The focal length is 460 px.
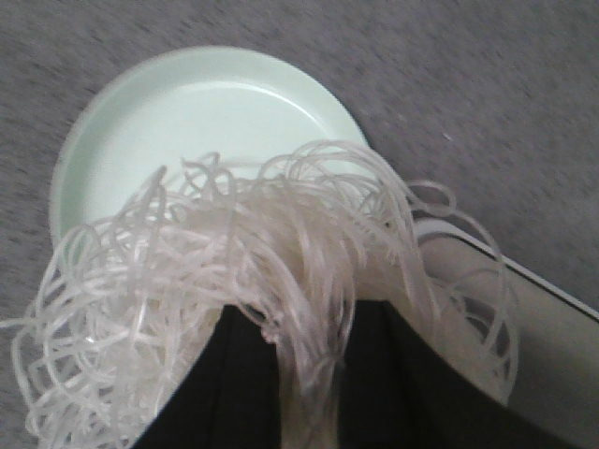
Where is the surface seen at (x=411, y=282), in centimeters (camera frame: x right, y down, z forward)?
(3.6, 2.1, 14.3)

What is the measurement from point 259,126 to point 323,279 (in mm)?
174

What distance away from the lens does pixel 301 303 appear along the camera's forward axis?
0.11m

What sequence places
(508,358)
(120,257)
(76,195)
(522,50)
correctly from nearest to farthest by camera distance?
1. (120,257)
2. (508,358)
3. (76,195)
4. (522,50)

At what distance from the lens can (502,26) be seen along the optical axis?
0.954 feet

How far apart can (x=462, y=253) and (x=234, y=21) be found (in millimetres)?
194

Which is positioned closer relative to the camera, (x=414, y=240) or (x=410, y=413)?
(x=410, y=413)

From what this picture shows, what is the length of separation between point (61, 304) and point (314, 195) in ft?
0.48

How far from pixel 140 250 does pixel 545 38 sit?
0.27 meters

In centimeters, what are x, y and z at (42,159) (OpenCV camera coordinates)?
(-15.2, -3.2, 27.8)

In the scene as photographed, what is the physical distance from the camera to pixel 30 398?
0.831 feet

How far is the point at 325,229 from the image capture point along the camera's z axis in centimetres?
13.1

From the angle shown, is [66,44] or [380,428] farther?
[66,44]

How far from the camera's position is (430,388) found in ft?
0.25

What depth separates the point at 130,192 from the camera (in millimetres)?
269

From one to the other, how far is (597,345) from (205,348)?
20.5 centimetres

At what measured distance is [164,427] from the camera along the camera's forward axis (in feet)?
0.23

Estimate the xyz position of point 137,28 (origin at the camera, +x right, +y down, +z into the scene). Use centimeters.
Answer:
(-10.0, -11.6, 29.0)

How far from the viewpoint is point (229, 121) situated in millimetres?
276

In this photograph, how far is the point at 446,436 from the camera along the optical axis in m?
0.06

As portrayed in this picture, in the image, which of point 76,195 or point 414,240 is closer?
point 414,240

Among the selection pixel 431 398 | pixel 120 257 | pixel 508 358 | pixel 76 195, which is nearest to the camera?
pixel 431 398

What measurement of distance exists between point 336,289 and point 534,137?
217 mm
